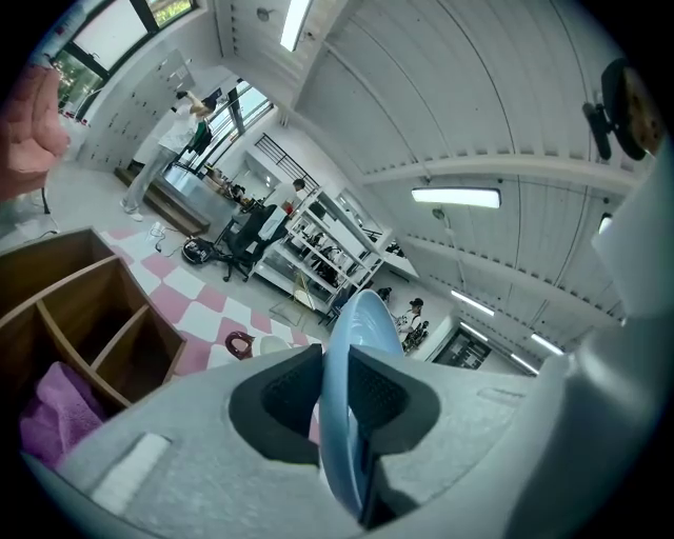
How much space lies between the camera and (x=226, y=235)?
179.6cm

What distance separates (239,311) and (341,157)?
331.0 cm

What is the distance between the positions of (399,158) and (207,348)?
2.849 meters

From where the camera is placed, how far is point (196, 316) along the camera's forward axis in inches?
9.54

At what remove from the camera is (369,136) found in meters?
2.051

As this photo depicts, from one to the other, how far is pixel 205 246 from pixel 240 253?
534 mm

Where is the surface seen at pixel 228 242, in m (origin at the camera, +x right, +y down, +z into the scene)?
(-1.264, -0.296, 1.730)

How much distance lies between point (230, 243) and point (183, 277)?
1.695 metres

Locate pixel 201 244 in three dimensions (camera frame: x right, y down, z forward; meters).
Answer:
(-1.642, -0.280, 1.674)

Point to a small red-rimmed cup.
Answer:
[240, 343]

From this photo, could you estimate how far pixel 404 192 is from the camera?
260.2 centimetres

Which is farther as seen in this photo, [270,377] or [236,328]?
[236,328]

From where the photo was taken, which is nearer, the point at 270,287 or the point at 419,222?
the point at 270,287

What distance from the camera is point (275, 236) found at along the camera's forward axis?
6.048 feet

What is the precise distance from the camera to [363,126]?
6.339ft

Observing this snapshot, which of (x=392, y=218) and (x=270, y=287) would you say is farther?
(x=392, y=218)

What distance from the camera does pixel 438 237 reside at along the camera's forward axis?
2.939m

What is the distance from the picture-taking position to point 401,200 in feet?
9.447
